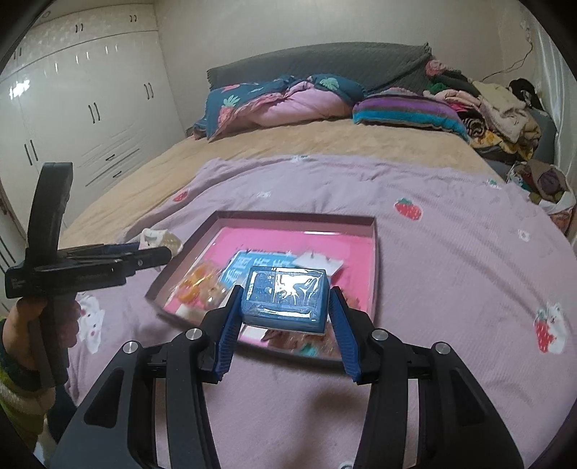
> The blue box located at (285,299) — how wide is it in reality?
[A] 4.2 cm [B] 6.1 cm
A
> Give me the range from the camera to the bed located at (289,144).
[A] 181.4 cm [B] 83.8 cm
B
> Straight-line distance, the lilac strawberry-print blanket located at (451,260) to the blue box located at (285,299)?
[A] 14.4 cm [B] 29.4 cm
B
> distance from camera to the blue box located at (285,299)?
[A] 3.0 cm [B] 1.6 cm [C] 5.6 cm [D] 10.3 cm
D
